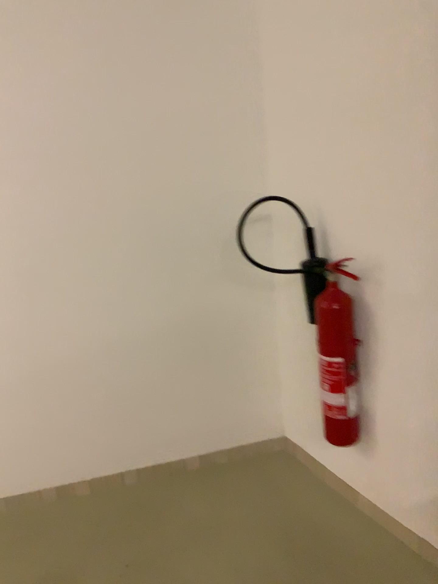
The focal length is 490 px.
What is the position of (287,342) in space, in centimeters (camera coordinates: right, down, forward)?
(32, 26, 223)

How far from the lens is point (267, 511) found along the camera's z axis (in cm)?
205

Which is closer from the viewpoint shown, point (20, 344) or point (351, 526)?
point (351, 526)

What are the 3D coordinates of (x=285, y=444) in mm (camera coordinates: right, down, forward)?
(338, 801, 2455)

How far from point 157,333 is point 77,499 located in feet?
2.75

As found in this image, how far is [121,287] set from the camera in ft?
6.93

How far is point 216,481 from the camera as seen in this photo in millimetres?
2271

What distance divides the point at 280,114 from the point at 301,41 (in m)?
0.30

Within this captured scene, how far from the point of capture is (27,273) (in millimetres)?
2012

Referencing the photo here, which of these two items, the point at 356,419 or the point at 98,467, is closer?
the point at 356,419

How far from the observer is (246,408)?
239 centimetres

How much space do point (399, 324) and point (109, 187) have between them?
1.24 m

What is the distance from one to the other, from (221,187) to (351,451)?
124cm

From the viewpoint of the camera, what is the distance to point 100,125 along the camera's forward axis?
1944 millimetres

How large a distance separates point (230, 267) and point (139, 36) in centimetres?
101

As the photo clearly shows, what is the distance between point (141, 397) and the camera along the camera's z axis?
7.39 feet

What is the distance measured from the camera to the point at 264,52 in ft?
6.55

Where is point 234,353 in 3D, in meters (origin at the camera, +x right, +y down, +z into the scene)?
(0.08, 0.32, 2.31)

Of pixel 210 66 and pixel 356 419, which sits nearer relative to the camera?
pixel 356 419

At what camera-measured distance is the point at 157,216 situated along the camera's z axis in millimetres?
2084

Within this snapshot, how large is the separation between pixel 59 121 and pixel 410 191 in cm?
133

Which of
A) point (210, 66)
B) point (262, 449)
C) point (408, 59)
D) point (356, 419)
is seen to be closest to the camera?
point (408, 59)

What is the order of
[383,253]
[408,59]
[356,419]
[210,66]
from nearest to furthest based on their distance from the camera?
[408,59]
[383,253]
[356,419]
[210,66]
